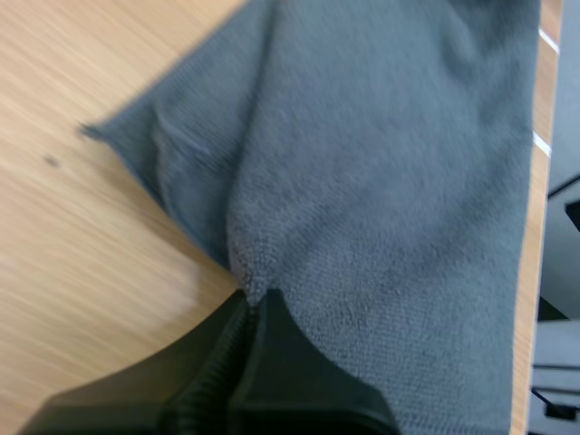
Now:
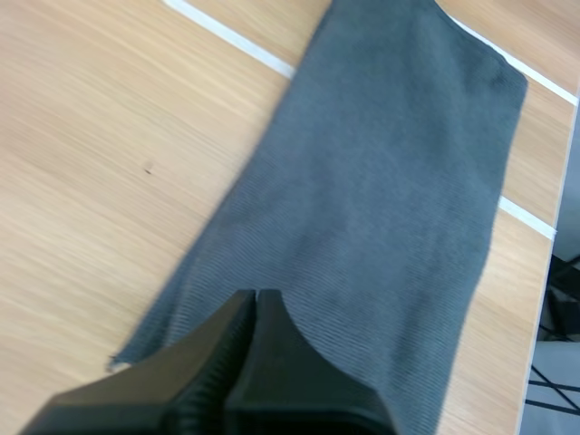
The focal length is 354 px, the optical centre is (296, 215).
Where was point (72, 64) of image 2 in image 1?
out of view
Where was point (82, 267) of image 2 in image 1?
[77, 69]
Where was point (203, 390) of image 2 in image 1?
on the gripper
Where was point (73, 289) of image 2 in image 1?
[63, 90]
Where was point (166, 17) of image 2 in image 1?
out of view
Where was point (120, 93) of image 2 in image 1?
out of view
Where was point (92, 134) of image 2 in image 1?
out of view
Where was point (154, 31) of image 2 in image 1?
out of view
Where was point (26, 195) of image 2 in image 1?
out of view
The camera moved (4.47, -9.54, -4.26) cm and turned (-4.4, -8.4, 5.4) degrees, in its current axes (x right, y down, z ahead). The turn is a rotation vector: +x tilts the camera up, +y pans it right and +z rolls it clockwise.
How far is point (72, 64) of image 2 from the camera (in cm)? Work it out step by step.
In image 1: out of view, so can't triangulate
Depth: about 23.2 cm
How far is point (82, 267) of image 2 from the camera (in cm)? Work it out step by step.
In image 1: (77, 69)
Lens distortion: small
Without the rotation = (77, 69) rotated by (4.4, 8.4, -5.4) degrees = (125, 67)
Shift in y = 67 - 267 = -200 px
Pixels from centre = 67 - 215 = -148 px
Depth = (focal length * move down - pixels from centre * move ahead) / shift = (354 * (-9.54) - (-148) * (-4.26)) / (-200) = (-3377.16 - 630.48) / (-200) = -4007.64 / (-200) = 20.0 cm
